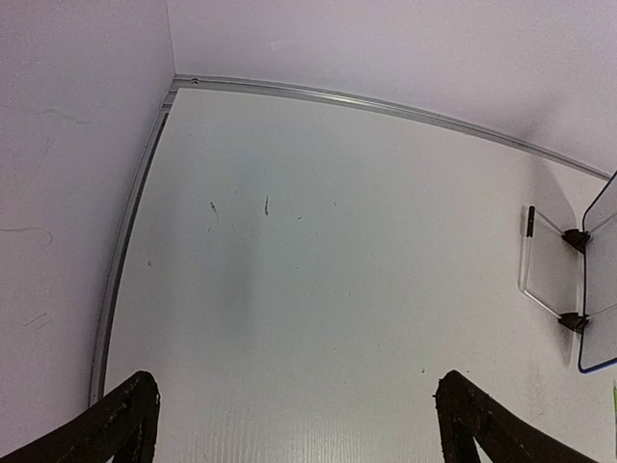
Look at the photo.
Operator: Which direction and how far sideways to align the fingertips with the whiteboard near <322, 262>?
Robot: 24 mm right
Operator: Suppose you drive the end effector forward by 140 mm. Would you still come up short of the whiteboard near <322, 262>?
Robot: yes
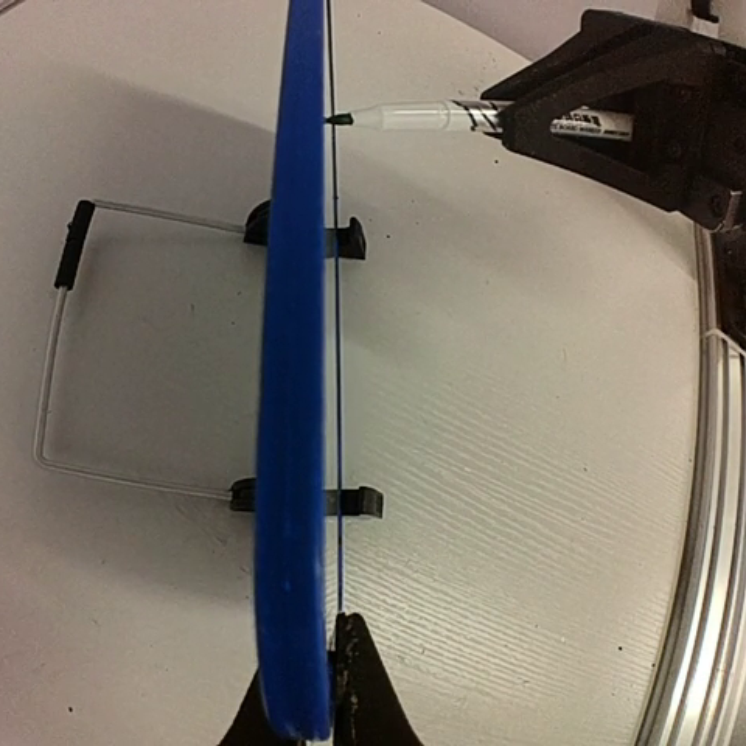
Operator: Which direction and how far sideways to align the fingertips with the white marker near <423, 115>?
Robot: 28 mm right
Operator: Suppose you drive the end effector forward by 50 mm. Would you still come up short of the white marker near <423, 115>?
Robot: yes
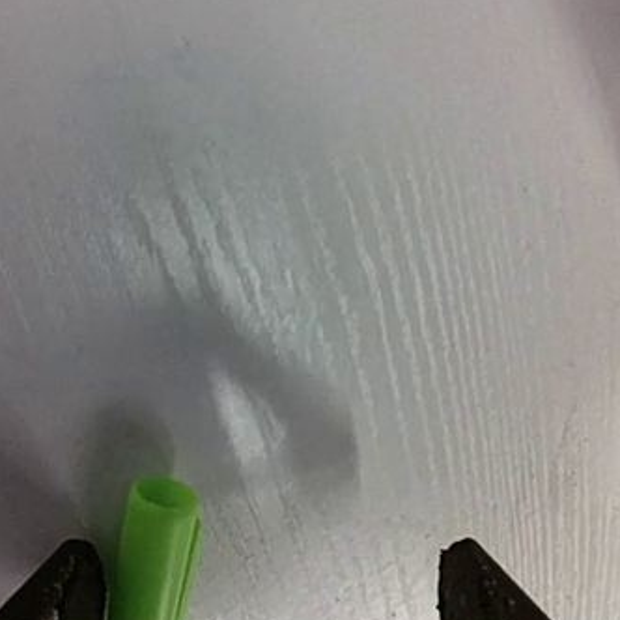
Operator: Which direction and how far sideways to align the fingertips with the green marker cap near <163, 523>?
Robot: 17 mm left
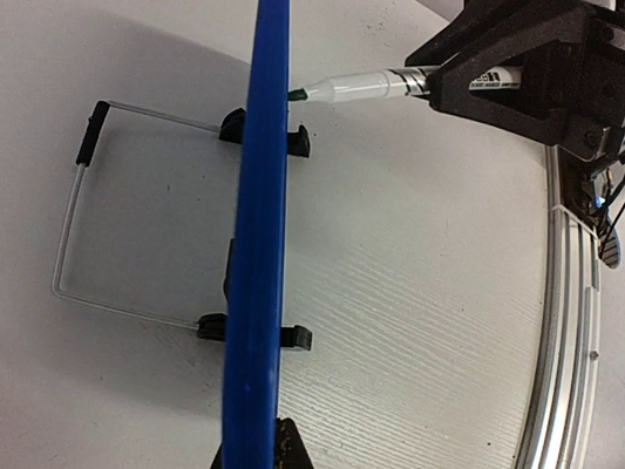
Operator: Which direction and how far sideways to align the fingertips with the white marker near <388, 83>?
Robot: 40 mm right
